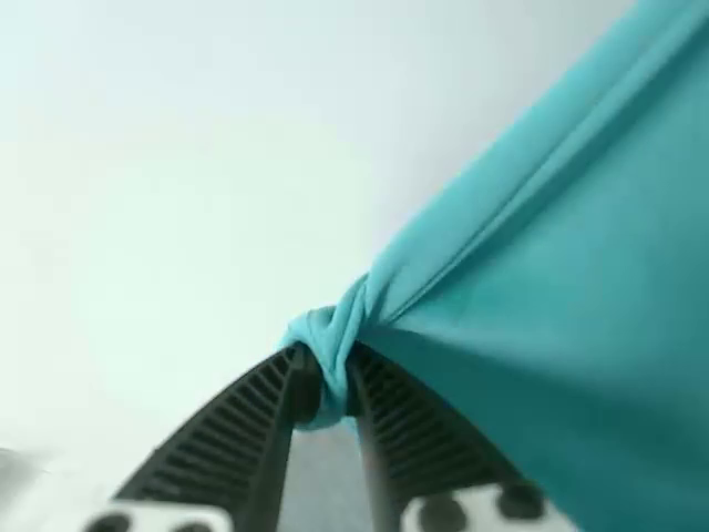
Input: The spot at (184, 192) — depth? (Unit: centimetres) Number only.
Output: 43.4
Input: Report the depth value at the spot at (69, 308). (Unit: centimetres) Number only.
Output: 46.7
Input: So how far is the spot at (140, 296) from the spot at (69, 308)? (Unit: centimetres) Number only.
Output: 6.3
